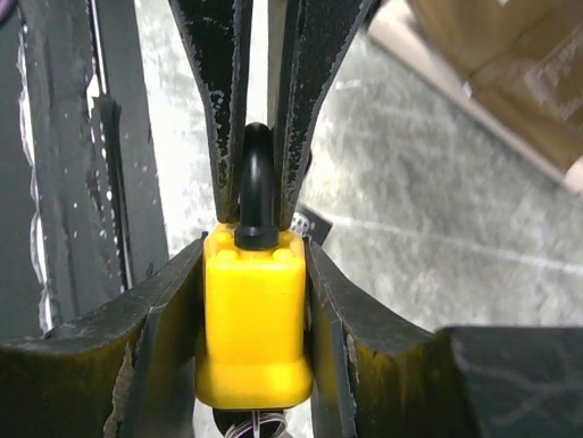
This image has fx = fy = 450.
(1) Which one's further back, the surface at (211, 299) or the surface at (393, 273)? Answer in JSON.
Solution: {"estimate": "surface at (393, 273)"}
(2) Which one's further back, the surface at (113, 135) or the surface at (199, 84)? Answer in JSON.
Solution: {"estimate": "surface at (113, 135)"}
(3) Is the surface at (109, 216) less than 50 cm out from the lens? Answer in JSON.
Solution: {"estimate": true}
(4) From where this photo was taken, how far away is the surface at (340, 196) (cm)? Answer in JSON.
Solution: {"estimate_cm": 38.5}
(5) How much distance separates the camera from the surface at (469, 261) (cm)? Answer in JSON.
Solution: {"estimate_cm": 38.5}
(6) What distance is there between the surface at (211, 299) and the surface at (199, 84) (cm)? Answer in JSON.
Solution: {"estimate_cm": 4.8}
